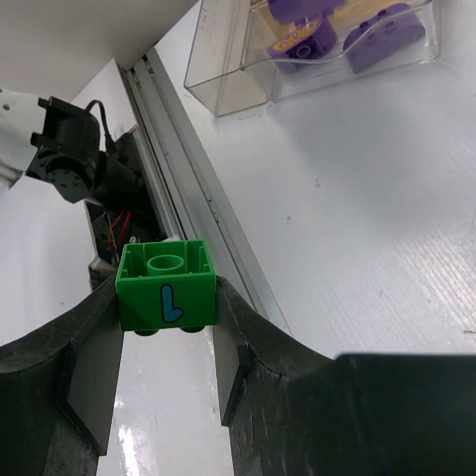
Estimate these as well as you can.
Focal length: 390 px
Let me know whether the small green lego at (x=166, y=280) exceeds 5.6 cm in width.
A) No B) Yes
A
